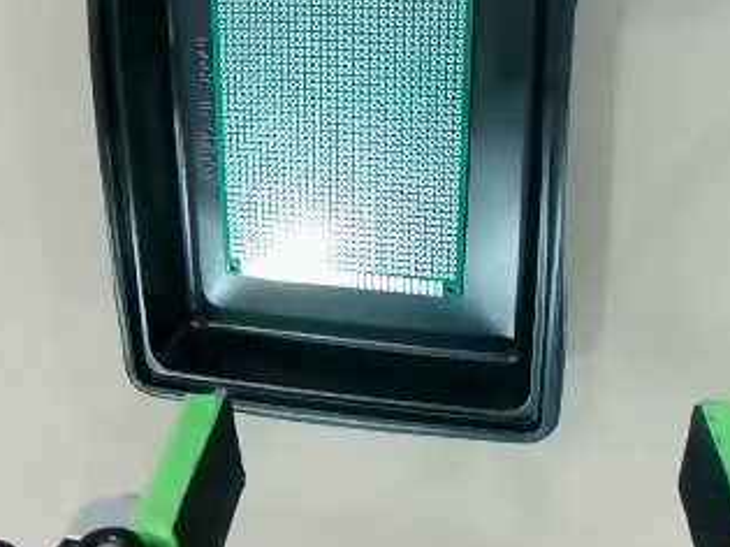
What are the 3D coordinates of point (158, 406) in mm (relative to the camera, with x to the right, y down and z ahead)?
(-81, 53, 317)

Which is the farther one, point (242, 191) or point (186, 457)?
point (242, 191)

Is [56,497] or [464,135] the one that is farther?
[56,497]

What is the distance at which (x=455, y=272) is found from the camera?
259 mm

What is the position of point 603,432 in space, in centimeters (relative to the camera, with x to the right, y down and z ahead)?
(8.0, 5.5, 27.1)

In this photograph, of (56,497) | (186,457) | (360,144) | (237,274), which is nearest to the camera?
(186,457)

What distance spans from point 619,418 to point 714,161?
0.09 meters

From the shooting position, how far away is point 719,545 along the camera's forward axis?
0.360ft

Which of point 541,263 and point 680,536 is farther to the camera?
point 680,536

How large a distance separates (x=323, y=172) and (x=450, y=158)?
4.1 cm

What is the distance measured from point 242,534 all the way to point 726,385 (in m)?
0.20

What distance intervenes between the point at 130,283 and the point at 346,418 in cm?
8.0

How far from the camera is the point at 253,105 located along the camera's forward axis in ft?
0.83

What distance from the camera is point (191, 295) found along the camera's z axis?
28.4cm

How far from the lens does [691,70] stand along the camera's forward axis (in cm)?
21.5

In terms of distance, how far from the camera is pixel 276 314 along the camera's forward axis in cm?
28.2

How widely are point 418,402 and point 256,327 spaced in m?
0.07

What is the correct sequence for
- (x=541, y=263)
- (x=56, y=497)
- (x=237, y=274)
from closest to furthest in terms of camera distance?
(x=541, y=263) < (x=237, y=274) < (x=56, y=497)

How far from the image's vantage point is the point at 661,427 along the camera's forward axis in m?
0.27

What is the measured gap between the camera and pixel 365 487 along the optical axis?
0.31 metres

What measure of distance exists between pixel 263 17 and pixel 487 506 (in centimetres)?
18.8

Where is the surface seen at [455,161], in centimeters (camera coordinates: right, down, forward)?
(2.7, -3.3, 24.4)

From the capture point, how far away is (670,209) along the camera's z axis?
233mm
